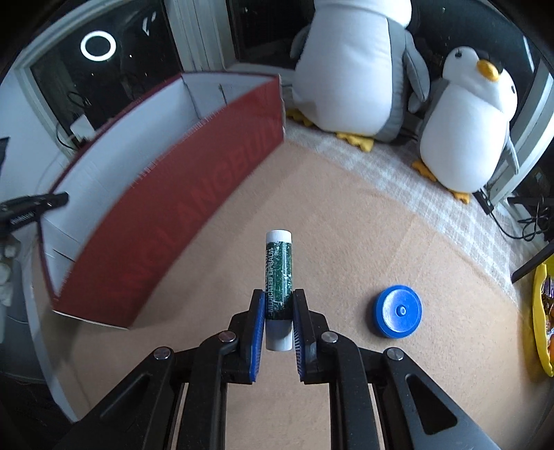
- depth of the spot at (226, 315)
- That's 7.3 in.
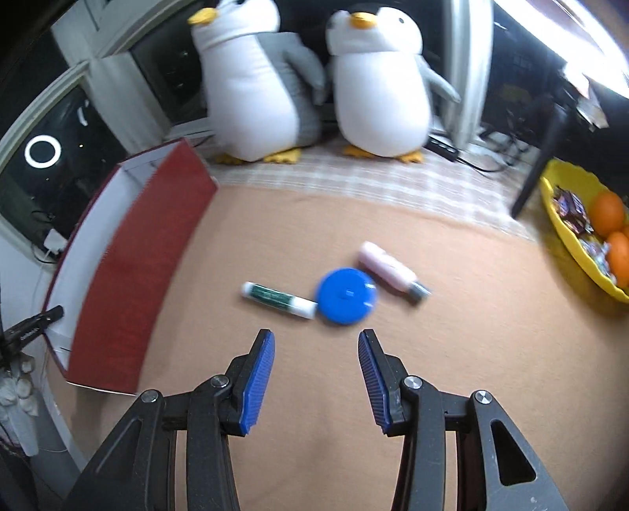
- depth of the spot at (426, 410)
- That's 2.4 in.
